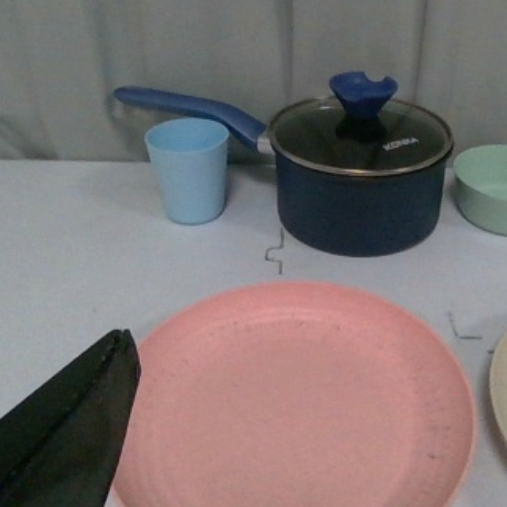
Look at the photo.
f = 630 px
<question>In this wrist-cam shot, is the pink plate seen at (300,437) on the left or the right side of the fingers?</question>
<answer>left</answer>
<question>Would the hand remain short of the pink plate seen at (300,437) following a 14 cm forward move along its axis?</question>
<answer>Yep</answer>
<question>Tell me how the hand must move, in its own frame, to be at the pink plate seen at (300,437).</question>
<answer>2.3 cm left, 25.4 cm down, 19.0 cm forward</answer>
